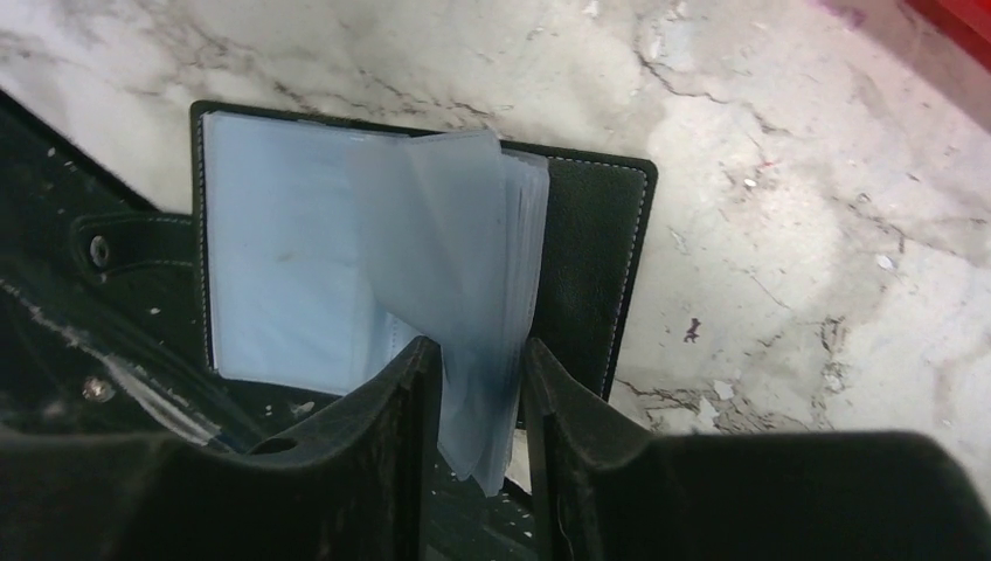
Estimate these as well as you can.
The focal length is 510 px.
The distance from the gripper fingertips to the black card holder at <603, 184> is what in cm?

6.7 centimetres

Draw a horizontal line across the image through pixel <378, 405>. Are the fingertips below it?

no

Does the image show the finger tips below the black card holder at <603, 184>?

yes

